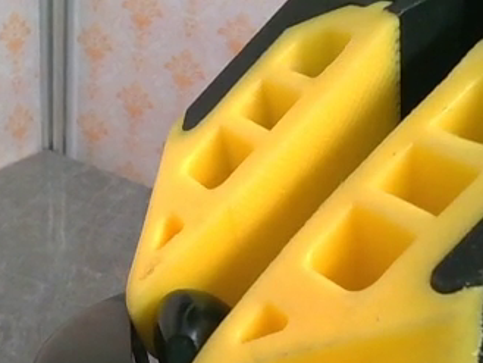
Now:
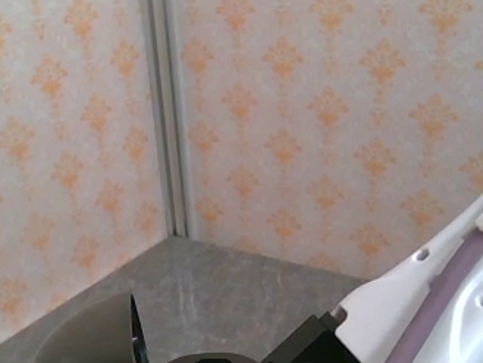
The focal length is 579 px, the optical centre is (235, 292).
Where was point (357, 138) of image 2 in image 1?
hidden
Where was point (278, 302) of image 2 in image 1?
hidden
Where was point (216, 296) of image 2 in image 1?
[93, 224]
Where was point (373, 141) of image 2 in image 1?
hidden
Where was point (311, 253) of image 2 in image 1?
hidden
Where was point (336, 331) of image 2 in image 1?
hidden
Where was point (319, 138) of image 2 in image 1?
hidden
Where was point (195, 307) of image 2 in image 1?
[69, 234]
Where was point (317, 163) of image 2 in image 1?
hidden
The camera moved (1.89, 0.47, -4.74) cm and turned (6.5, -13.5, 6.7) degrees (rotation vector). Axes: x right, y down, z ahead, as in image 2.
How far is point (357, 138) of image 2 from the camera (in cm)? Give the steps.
In image 1: hidden, so can't triangulate
Depth ≈ 78.5 cm
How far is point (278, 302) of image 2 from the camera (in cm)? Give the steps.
In image 1: hidden, so can't triangulate
Depth ≈ 77.3 cm
